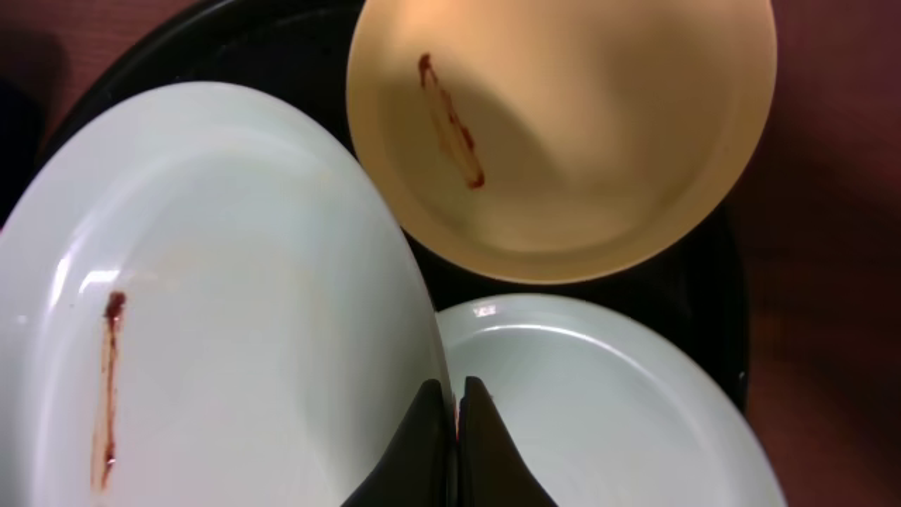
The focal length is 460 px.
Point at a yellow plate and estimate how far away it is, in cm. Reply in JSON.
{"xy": [558, 119], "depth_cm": 22.6}
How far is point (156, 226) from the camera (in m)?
0.150
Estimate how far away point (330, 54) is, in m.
0.251
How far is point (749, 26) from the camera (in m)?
0.186
